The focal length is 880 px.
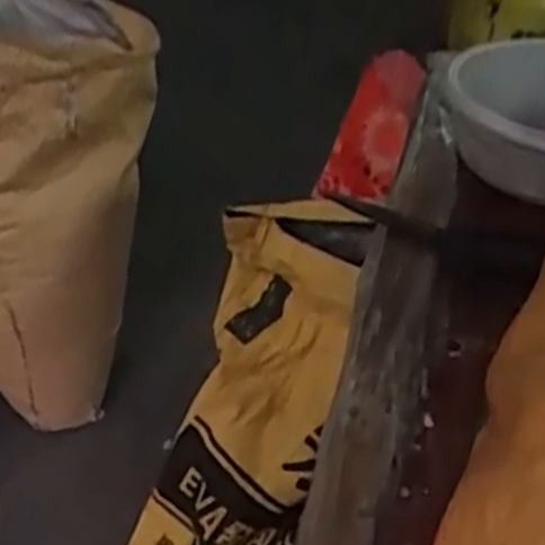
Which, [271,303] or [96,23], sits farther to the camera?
[96,23]

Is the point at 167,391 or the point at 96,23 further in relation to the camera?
the point at 167,391

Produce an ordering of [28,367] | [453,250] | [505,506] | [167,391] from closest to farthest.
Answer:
[505,506] → [453,250] → [28,367] → [167,391]

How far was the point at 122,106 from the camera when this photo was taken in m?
1.320

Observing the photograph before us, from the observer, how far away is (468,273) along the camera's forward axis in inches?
23.81

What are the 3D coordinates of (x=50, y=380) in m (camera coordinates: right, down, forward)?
(-0.365, 0.176, 1.425)

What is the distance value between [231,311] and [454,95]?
394mm

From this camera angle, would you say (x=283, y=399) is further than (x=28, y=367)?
No

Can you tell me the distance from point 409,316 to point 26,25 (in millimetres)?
1046

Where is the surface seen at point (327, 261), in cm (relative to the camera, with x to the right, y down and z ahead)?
(5.6, -1.1, 90.1)

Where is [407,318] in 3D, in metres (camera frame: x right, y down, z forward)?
(0.087, 0.030, 0.568)

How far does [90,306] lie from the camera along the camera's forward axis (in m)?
1.409

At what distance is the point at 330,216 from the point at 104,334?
0.620m

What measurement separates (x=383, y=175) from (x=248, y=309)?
251 millimetres

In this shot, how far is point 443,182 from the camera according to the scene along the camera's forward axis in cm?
71.9

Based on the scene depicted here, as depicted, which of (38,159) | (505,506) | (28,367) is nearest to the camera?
(505,506)

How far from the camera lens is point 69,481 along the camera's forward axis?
1.456 m

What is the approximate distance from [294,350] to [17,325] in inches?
21.95

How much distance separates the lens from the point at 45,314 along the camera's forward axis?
4.502ft

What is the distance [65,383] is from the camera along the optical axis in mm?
1439

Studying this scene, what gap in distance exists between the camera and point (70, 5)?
145.1 centimetres

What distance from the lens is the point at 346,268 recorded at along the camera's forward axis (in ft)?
2.934

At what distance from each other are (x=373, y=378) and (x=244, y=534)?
546 millimetres
